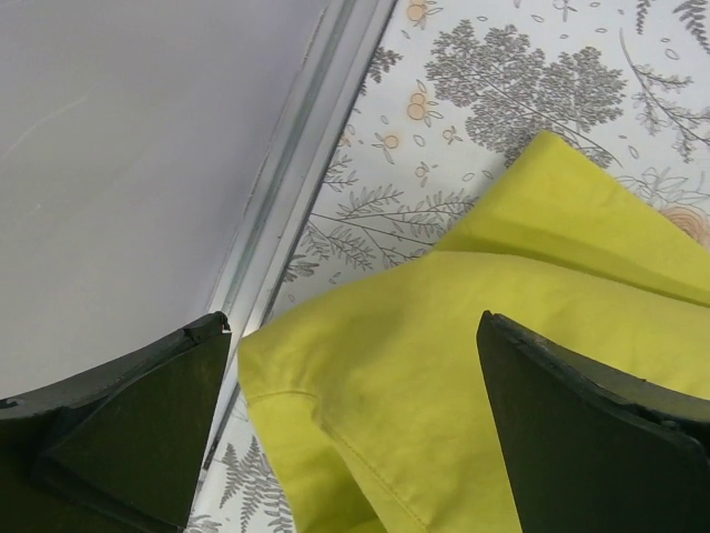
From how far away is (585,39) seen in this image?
258 mm

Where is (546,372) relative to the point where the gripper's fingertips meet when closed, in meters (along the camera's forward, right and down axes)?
(-0.055, 0.043, 0.004)

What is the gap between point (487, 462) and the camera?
190 mm

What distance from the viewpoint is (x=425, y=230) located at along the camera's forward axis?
0.277 meters

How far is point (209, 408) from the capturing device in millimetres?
131

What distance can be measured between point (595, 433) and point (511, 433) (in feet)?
0.145

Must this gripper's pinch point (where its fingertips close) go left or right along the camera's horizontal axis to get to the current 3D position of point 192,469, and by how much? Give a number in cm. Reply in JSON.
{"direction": "left", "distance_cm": 4.4}

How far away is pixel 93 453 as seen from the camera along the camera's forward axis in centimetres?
7.6

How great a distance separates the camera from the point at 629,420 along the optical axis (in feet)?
0.214

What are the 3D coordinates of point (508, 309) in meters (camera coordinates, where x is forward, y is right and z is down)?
(0.215, 0.075, 0.018)

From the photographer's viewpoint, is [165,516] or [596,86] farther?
[596,86]

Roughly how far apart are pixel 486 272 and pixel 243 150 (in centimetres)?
15.6

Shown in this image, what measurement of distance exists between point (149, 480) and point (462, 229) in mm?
207

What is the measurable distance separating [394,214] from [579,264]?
11.3 cm

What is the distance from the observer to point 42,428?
0.209ft

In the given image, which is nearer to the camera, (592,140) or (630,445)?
(630,445)

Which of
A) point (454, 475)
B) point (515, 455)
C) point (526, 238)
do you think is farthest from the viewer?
point (526, 238)

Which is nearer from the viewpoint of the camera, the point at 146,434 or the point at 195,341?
the point at 146,434

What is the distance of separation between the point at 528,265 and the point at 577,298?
0.091ft

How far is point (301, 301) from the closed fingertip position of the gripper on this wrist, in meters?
0.145

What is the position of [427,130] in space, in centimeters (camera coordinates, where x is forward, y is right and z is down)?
(27.1, 4.4, -8.9)

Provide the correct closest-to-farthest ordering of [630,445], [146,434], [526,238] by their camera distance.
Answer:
[630,445] < [146,434] < [526,238]

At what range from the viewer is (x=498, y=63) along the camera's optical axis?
0.865ft

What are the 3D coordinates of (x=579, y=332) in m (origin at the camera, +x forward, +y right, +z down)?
(0.209, 0.107, 0.029)

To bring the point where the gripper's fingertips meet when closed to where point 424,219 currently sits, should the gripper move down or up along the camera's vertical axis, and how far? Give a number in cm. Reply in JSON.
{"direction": "up", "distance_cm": 5.1}

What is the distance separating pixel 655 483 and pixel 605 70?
27.0 cm

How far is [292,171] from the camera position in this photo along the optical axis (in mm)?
285
